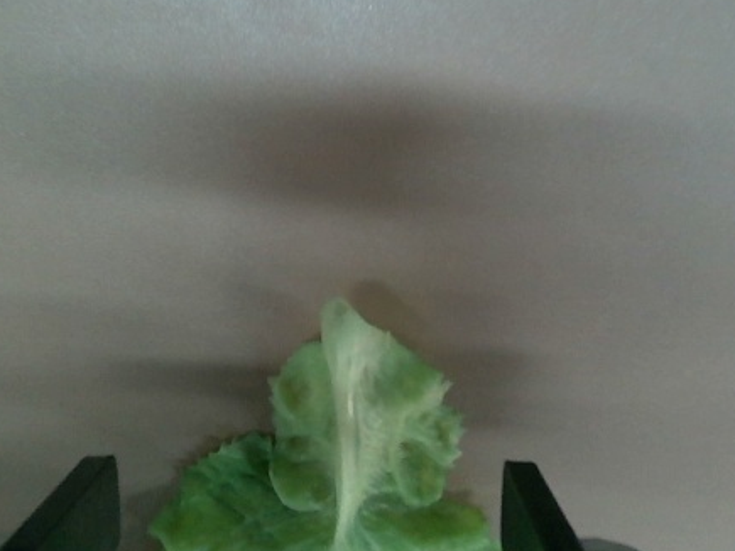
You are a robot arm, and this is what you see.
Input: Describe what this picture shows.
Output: A green, leafy piece of what looks like lettuce lies on a plain greyish-brown surface between two dark gripper fingers.
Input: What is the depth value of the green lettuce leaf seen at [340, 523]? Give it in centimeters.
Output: 20.8 cm
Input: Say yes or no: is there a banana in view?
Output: No, there isn't.
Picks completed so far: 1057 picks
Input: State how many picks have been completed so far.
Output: So far, 1057 picks have been completed.
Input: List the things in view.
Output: Green leaf, two dark gripper fingers, plain surface.
